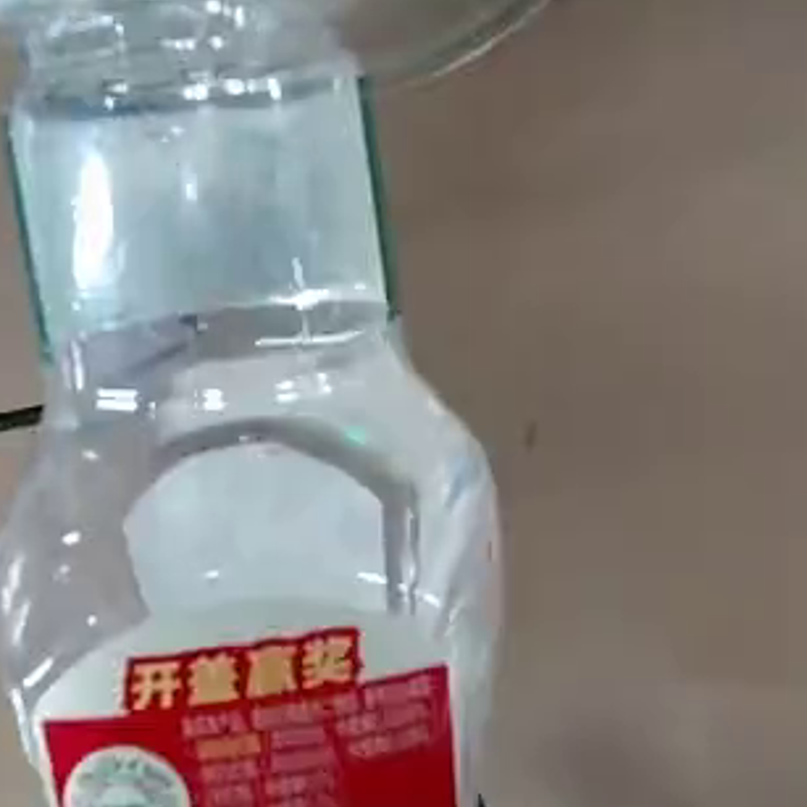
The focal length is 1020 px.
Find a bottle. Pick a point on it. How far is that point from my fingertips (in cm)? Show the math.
Where the fingertips would meet: pixel (313, 776), depth ≈ 15.6 cm
Bottle: pixel (245, 561), depth ≈ 10.0 cm
Forward = object depth - fingertip depth = 10.0 - 15.6 = -5.6 cm
Right of the fingertips ≈ -0.4 cm
Down from the fingertips ≈ -4.1 cm
Total distance = √(forward² + right² + down²) = √((-5.6)² + (-0.4)² + (-4.1)²) = 7.0 cm
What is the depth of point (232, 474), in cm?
10.2
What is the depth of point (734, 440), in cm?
53.7
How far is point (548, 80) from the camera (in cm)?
49.5
